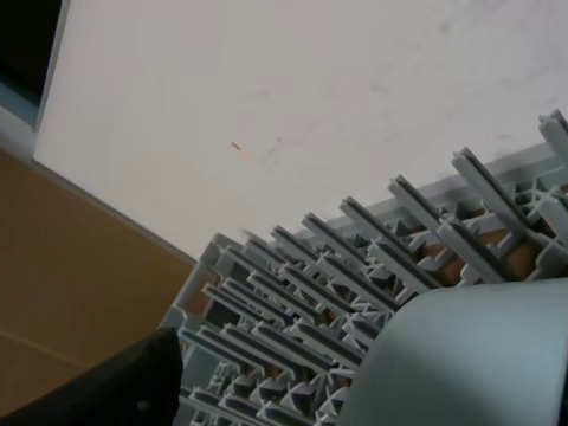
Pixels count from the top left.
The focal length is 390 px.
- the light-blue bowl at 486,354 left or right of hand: Right
